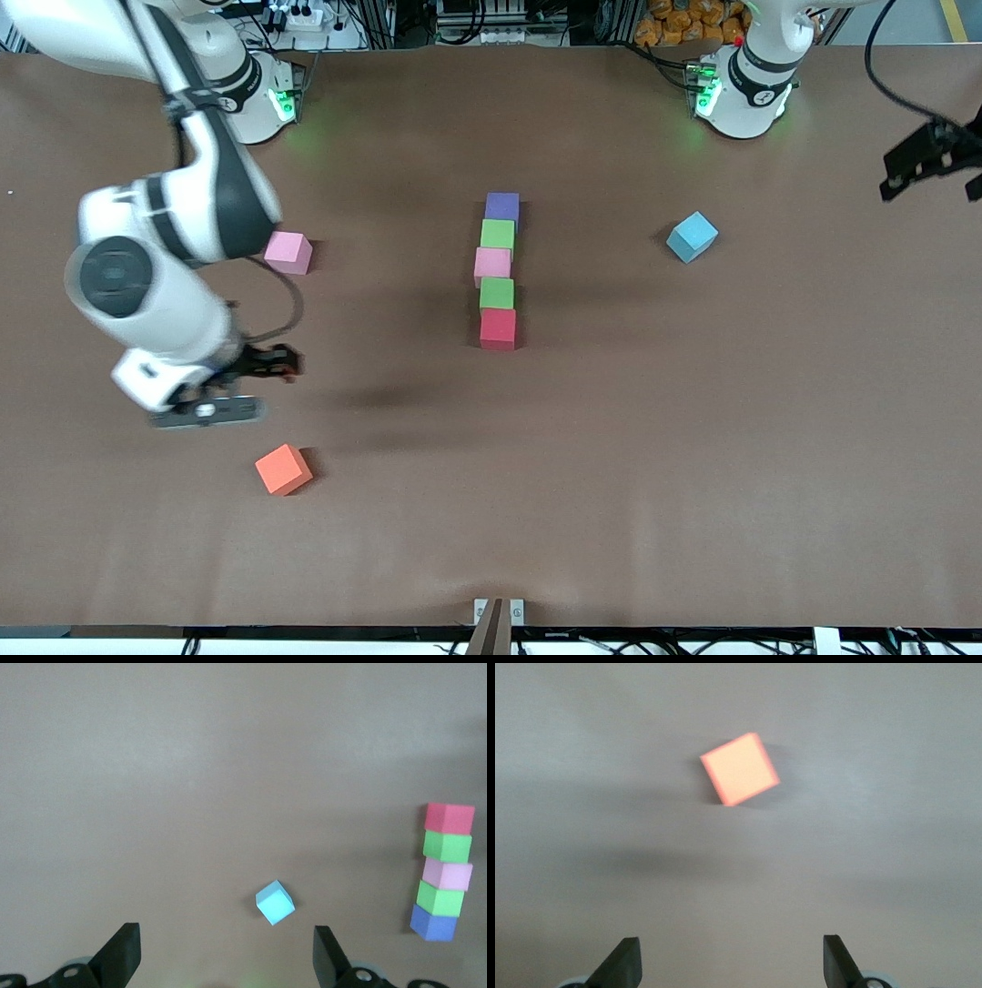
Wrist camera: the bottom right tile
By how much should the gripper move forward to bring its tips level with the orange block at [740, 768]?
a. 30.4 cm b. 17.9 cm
b. 17.9 cm

